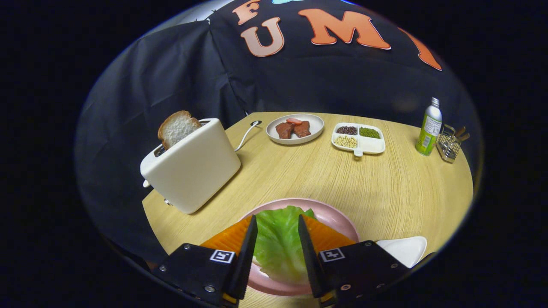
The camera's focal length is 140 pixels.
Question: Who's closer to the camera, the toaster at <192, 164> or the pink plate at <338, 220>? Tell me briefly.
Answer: Should be the pink plate.

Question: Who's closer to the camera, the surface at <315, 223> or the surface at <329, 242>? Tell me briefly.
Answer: Should be the surface at <329, 242>.

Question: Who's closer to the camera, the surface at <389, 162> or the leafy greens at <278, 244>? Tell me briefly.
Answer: Should be the leafy greens at <278, 244>.

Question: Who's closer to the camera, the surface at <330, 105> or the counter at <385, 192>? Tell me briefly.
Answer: Should be the counter at <385, 192>.

